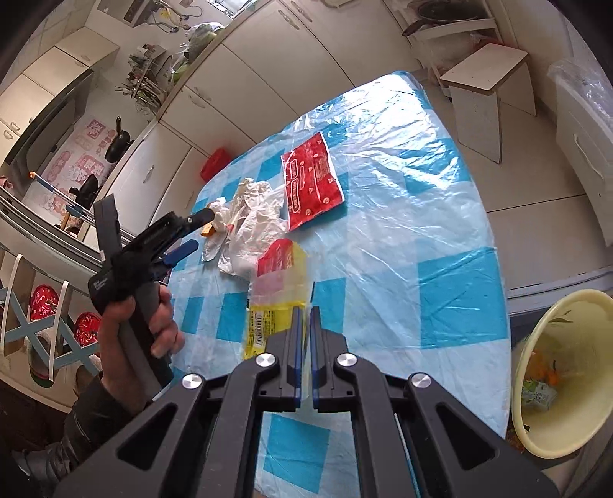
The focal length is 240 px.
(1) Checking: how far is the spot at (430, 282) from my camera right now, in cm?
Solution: The spot at (430, 282) sits about 13.2 cm away.
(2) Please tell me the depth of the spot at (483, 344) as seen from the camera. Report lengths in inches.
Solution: Close to 3.7 in.
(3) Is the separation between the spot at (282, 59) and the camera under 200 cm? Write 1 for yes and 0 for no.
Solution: 1
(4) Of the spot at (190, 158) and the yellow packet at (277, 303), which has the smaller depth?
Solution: Looks like the yellow packet at (277, 303).
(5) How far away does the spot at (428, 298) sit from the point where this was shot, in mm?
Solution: It's 129 mm away.
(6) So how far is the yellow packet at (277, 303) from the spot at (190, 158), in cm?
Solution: roughly 162.9 cm
